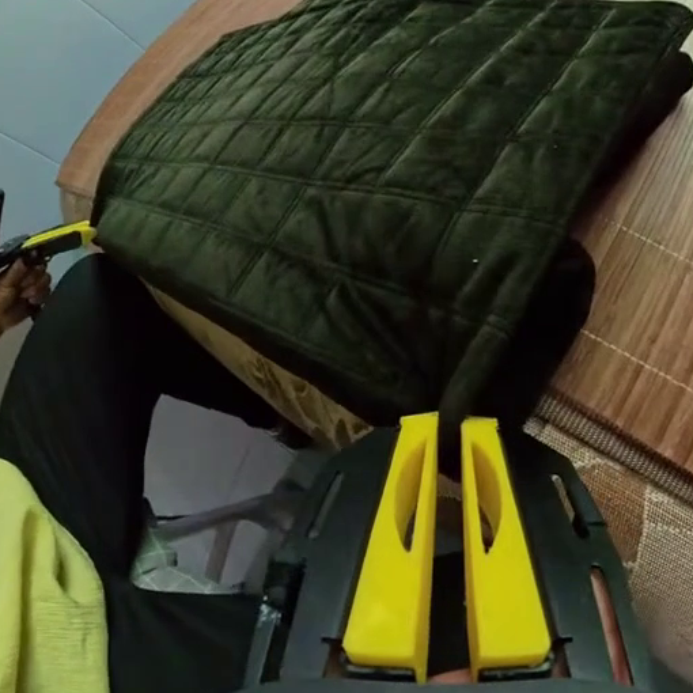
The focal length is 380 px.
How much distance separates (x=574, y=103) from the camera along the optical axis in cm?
19.4

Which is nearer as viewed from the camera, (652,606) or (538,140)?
(652,606)

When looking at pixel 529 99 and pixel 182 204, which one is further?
pixel 182 204

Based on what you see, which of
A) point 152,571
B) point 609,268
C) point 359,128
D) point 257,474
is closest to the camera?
point 609,268

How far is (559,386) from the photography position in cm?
18.7

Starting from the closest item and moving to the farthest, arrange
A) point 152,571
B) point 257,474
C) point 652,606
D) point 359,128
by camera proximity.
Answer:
point 652,606 < point 359,128 < point 152,571 < point 257,474

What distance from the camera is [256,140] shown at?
337 millimetres

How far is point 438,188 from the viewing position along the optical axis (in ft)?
0.714

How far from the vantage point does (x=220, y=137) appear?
0.375m

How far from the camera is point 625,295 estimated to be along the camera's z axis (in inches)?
7.26

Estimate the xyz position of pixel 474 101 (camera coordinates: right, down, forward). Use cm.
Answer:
(7.5, -17.4, 22.9)

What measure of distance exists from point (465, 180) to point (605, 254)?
0.098m

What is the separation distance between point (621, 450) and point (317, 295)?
0.201 m

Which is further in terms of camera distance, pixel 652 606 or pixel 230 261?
pixel 230 261

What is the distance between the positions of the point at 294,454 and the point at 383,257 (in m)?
0.934

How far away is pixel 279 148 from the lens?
0.313 m

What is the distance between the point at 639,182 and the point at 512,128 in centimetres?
9.7

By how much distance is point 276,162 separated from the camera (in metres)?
0.307

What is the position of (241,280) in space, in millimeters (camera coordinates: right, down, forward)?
(-77, -49, 278)

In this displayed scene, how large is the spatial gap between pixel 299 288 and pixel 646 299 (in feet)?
0.706

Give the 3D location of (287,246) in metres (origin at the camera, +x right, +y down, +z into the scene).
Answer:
(-0.042, -0.069, 0.265)

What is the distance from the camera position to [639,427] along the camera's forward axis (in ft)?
0.515

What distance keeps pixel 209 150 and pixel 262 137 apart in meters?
0.080
